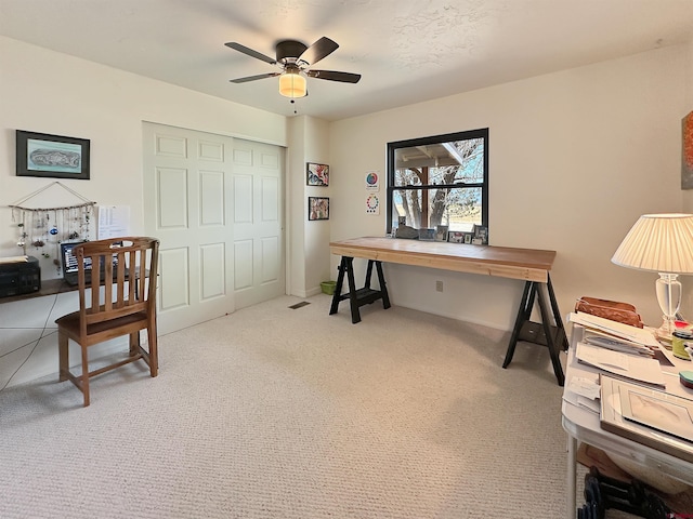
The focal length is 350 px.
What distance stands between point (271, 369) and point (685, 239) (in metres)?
2.45

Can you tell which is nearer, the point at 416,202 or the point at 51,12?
the point at 51,12

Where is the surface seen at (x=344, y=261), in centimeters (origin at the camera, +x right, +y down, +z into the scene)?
(-2, 2, 369)

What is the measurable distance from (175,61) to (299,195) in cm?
201

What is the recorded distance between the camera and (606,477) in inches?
58.4

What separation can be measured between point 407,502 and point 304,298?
316cm

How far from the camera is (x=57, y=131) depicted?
8.35 feet

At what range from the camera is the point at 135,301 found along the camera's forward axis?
240cm

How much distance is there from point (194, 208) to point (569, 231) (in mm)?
3475

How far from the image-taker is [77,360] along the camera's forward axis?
2746mm

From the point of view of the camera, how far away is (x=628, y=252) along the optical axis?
157cm

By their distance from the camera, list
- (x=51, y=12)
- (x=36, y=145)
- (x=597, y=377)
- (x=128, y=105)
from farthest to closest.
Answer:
1. (x=128, y=105)
2. (x=36, y=145)
3. (x=51, y=12)
4. (x=597, y=377)

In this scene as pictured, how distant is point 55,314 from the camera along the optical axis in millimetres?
2617

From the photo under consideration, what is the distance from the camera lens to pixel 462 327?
11.5 ft

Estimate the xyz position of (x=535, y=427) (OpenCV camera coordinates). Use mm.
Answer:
(1034, 921, 1930)

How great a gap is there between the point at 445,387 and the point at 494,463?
27.4 inches

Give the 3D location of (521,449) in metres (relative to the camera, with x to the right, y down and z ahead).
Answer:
(0.87, 0.95, 1.76)

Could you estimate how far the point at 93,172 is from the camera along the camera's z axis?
108 inches

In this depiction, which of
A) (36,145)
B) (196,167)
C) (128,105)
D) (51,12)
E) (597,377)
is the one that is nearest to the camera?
(597,377)

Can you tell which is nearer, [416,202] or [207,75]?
[207,75]

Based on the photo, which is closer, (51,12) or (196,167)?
(51,12)

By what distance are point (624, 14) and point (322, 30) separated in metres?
1.78

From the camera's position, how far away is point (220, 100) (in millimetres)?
3574
